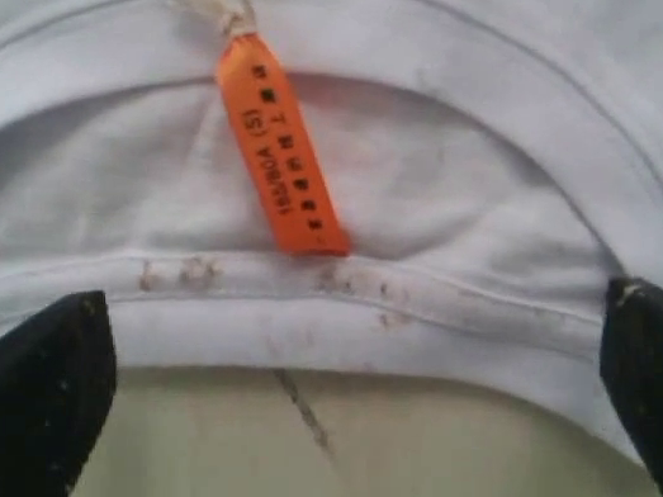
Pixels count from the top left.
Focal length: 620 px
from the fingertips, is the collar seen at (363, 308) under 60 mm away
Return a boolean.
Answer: true
